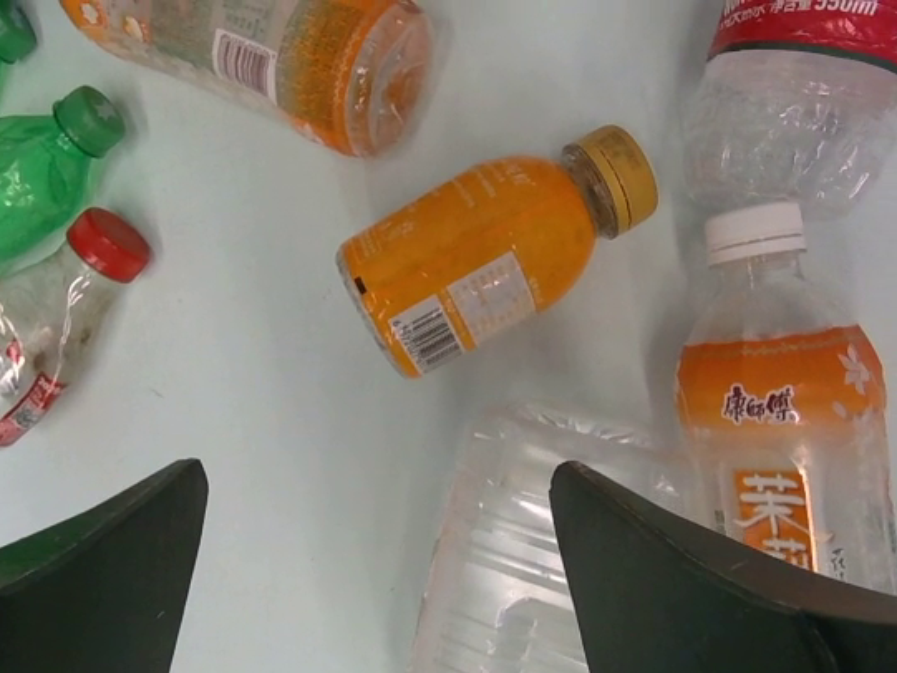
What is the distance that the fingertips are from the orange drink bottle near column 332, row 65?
0.173 metres

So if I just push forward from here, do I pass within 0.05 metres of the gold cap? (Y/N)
N

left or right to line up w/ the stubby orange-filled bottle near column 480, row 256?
right

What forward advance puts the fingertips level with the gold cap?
0.135 metres

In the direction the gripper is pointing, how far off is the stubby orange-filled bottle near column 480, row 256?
0.103 metres

